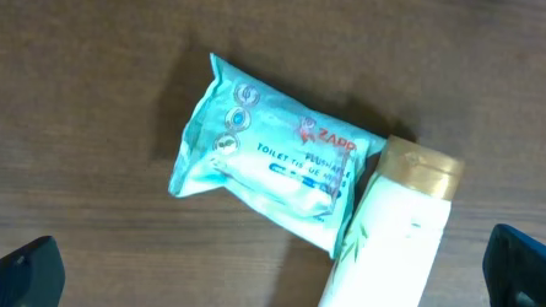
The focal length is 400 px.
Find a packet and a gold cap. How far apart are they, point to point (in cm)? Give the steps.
Packet: at (265, 147), depth ≈ 22.1 cm
Gold cap: at (412, 165), depth ≈ 23.3 cm
Difference in the image plane ≈ 8.7 cm
Depth difference = 23.3 − 22.1 = 1.2 cm
Distance = √(difference in the image plane² + depth difference²) = √(8.7² + 1.2²) = 8.8 cm
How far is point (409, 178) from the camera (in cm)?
23.2
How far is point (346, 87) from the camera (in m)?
0.261
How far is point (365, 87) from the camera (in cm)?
26.4
